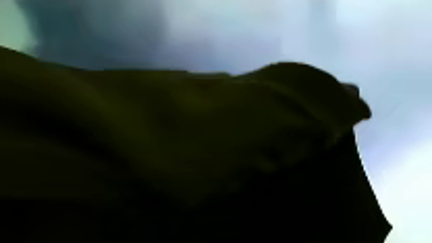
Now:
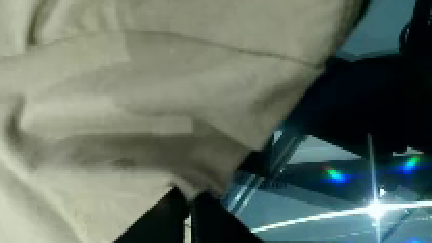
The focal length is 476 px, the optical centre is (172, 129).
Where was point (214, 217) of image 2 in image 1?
on the gripper
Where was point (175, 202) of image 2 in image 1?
on the gripper
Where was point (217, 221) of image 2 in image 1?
on the gripper
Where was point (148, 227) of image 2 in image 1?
on the gripper
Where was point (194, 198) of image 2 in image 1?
on the gripper
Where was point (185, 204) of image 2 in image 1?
on the gripper
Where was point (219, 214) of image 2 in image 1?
on the gripper
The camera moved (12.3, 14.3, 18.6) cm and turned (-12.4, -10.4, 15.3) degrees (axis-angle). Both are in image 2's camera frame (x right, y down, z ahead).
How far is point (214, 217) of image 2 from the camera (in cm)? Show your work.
Same point in image 1: it moves with the camera, so can't triangulate
Estimated depth ≈ 13.6 cm
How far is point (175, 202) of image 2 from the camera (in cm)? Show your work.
Same point in image 1: it moves with the camera, so can't triangulate
Estimated depth ≈ 14.6 cm
